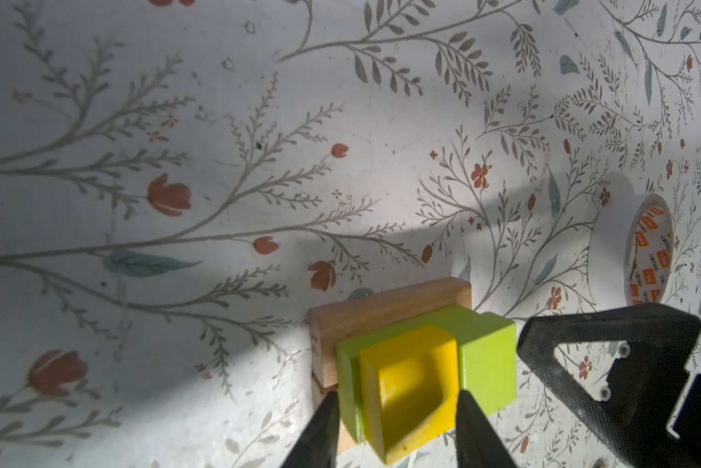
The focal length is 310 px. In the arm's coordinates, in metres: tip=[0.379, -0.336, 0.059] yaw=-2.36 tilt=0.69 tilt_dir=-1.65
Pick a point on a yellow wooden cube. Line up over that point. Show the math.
Yellow wooden cube: pixel (403, 362)
Spot straight below the gripper: (394, 412)
Error right in the picture ≈ 0.001 m
Error up in the picture ≈ 0.014 m
Picture right, in the arm's axes = (cos(yaw), sin(yaw)) = (cos(-2.36), sin(-2.36)) = (-0.710, -0.704)
Picture up, in the arm's axes = (-sin(yaw), cos(yaw)) = (0.704, -0.710)
Move = error right * picture right + error up * picture up = 0.001 * (-0.710, -0.704) + 0.014 * (0.704, -0.710) = (0.009, -0.011) m
Target = tip + move = (0.379, -0.336) + (0.009, -0.011) = (0.388, -0.347) m
Distance to move = sqrt(0.009^2 + (-0.011)^2) = 0.014 m
Lined up before the move (within 0.02 m)? 0.014 < 0.02, so yes
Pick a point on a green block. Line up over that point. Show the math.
Green block: pixel (486, 367)
Spot straight below the gripper: (394, 412)
Error right in the picture ≈ 0.037 m
Error up in the picture ≈ 0.005 m
Picture right, in the arm's axes = (cos(yaw), sin(yaw)) = (cos(-2.36), sin(-2.36)) = (-0.710, -0.704)
Picture up, in the arm's axes = (-sin(yaw), cos(yaw)) = (0.704, -0.710)
Move = error right * picture right + error up * picture up = 0.037 * (-0.710, -0.704) + 0.005 * (0.704, -0.710) = (-0.023, -0.030) m
Target = tip + move = (0.379, -0.336) + (-0.023, -0.030) = (0.356, -0.366) m
Distance to move = sqrt((-0.023)^2 + (-0.030)^2) = 0.038 m
Lined up before the move (within 0.02 m)? 0.038 >= 0.02, so no
